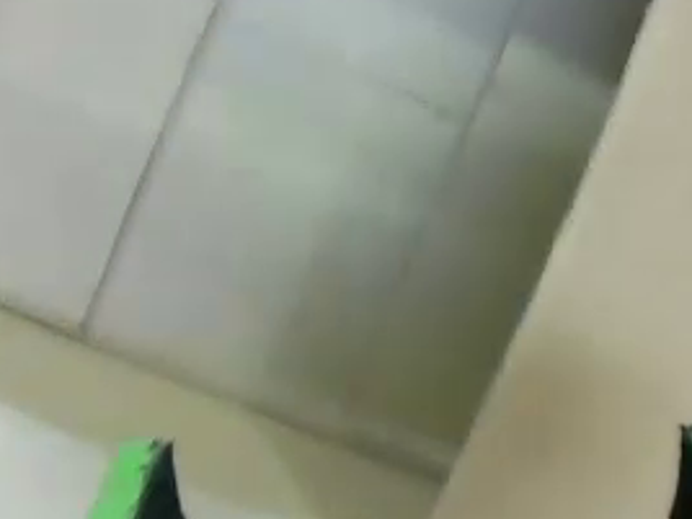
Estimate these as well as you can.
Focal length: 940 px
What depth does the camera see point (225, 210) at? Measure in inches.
Looks like 12.8 inches.

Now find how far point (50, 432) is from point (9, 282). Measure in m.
~0.109 meters

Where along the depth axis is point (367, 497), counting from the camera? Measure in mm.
Point (367, 497) sits about 284 millimeters away.

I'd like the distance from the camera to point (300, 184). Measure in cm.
Looks like 32.7 centimeters.

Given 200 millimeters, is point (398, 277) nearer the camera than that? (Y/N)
N

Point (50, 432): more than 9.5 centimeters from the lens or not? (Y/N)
Y

